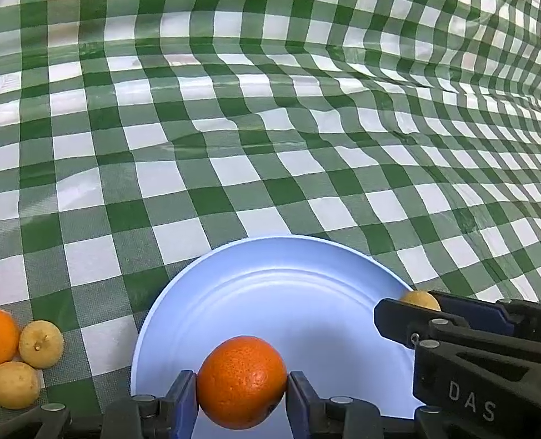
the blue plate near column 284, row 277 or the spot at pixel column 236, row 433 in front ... The spot at pixel column 236, row 433
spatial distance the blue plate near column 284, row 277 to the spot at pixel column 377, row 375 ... 9cm
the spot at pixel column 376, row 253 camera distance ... 32cm
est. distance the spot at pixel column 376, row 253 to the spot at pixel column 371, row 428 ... 25cm
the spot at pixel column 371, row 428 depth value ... 8cm
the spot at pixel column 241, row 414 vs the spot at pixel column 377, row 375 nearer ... The spot at pixel column 241, row 414
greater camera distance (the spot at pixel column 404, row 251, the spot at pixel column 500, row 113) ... The spot at pixel column 500, row 113
